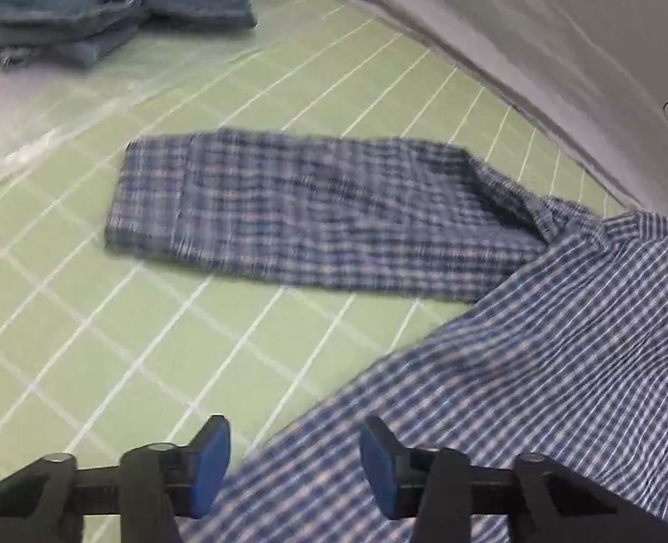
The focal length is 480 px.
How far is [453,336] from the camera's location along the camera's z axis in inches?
10.93

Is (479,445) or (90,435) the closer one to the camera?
(90,435)

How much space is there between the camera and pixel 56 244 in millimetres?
251

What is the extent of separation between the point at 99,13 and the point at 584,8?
18.74 inches

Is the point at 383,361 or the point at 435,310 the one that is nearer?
the point at 383,361

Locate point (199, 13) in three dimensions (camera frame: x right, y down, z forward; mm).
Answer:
(-118, -240, 374)

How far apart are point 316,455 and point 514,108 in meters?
0.46

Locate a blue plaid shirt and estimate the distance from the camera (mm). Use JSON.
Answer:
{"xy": [537, 361], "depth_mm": 280}

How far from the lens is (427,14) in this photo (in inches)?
19.83

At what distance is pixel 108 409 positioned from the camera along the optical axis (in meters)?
0.22

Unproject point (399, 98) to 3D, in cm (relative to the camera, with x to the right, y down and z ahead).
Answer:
(6.6, -16.8, 43.5)

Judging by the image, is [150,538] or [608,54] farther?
[608,54]

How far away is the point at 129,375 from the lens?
0.23m

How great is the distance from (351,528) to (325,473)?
32 millimetres

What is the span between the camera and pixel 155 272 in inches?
10.39

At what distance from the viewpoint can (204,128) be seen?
13.16 inches

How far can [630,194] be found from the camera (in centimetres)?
49.9

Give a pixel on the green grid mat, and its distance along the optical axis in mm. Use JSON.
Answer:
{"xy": [11, 323], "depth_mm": 218}

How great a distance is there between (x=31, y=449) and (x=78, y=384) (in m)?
0.04
